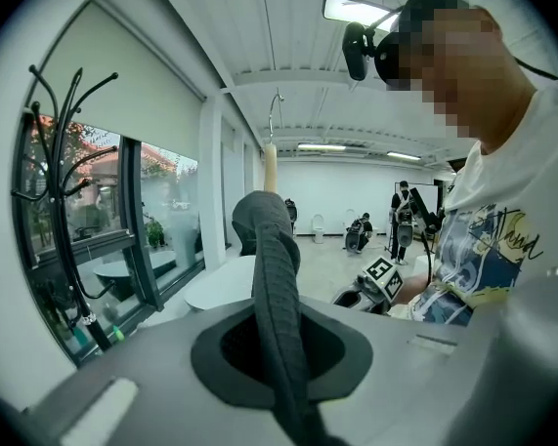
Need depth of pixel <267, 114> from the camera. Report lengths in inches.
~93.1 inches
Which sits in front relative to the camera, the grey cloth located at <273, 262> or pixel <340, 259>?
the grey cloth located at <273, 262>
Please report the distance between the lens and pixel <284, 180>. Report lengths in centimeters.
~434.3 centimeters
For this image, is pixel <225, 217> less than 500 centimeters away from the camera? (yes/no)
yes
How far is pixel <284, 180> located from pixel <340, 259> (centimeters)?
~273.1 centimeters
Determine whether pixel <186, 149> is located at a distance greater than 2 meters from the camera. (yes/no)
no
